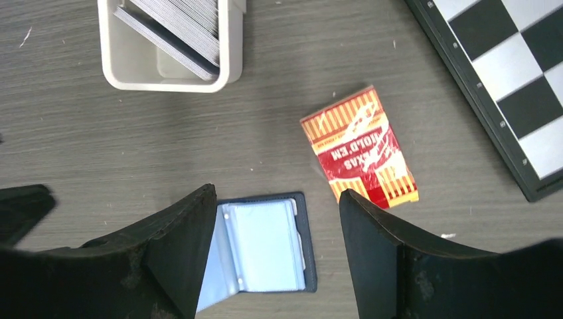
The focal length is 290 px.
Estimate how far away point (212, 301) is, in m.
0.28
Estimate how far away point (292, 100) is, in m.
0.26
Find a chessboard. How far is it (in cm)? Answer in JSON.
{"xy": [495, 38], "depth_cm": 20.9}
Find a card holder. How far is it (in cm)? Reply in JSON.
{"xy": [261, 259], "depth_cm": 28.7}
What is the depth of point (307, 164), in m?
0.27
